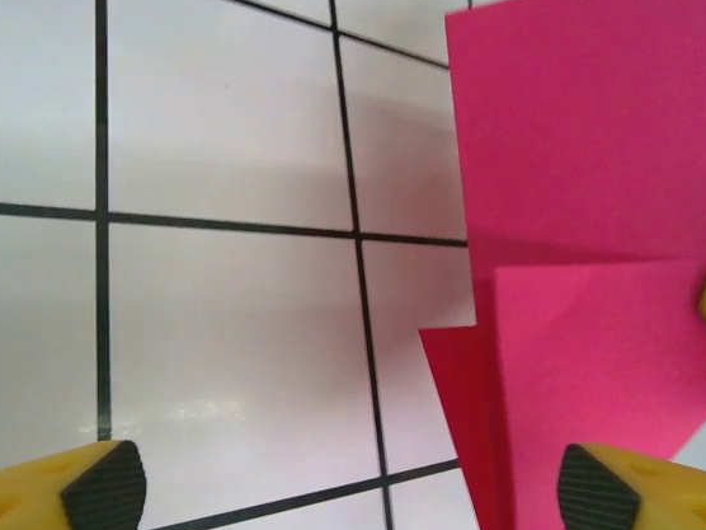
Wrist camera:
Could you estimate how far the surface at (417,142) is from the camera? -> It's about 0.25 meters away.
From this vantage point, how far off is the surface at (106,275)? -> Maybe 0.16 meters.
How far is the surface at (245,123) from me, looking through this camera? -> Around 0.20 meters.
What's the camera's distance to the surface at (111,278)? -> About 0.16 meters from the camera.
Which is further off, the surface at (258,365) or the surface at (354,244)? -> The surface at (354,244) is further.
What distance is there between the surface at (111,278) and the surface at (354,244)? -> 0.10 meters or so.
